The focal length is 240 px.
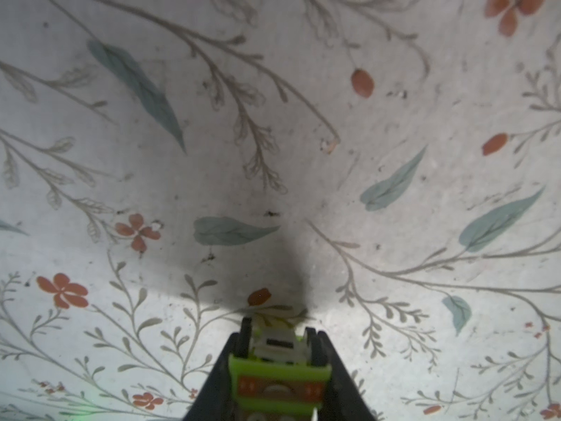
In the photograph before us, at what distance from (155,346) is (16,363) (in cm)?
7.2

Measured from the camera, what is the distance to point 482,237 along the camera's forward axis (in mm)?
94

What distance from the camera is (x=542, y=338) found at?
12.0cm

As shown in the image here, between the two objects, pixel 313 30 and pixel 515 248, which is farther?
pixel 515 248

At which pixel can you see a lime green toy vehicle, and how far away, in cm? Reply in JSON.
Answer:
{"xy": [278, 364], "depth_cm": 7.4}

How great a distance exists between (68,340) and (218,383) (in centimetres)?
9.4

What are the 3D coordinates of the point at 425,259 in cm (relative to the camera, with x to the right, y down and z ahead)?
(5.9, 1.9, 9.8)

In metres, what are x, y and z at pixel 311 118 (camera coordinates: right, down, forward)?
(0.010, -0.027, 0.074)

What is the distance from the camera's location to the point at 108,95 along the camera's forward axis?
0.227ft

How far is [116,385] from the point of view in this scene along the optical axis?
12.6 centimetres

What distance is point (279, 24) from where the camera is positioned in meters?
0.064

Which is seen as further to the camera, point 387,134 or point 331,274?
point 331,274

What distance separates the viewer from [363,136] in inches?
3.02

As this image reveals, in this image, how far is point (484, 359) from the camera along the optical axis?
12.5cm

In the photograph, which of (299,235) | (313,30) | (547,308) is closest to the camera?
(313,30)

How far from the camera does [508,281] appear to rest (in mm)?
104

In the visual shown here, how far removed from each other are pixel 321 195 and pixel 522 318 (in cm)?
11.7
